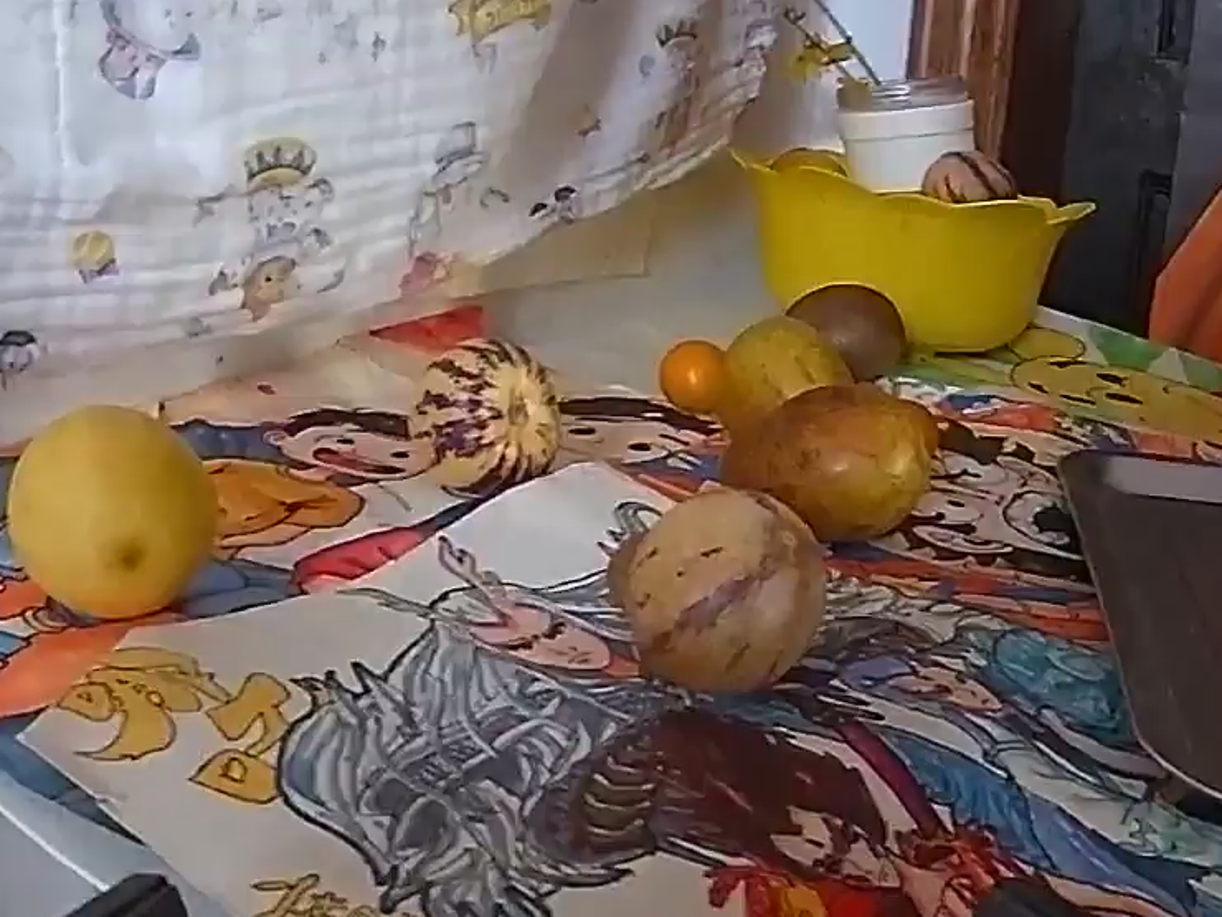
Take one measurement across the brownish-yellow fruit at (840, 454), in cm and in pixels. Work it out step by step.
Physical size ~ 5.7 cm
Endpoints: (767, 409), (918, 502)
Size in pixels = sqrt((918 - 767)**2 + (502 - 409)**2) = 177 px
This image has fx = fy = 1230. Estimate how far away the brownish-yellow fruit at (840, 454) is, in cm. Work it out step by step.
Distance = focal length * physical size / size in pixels = 1230 * 5.7 / 177 = 39.6 cm
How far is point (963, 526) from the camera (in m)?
0.432
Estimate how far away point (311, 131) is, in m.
0.409
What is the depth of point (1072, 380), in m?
0.688
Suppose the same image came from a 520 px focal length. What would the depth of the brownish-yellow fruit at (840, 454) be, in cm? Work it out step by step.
Distance = focal length * physical size / size in pixels = 520 * 5.7 / 177 = 16.7 cm
